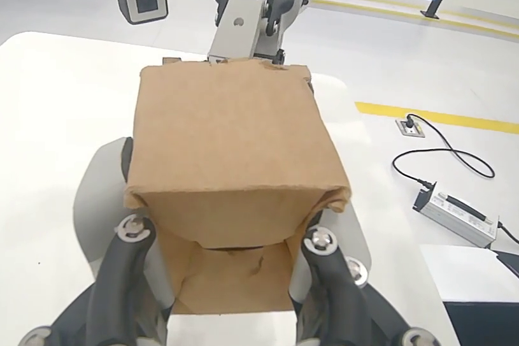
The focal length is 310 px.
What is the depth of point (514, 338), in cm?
53.9
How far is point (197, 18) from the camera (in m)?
2.166
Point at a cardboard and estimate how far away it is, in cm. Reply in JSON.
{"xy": [234, 162], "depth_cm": 9.8}
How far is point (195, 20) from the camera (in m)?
2.130
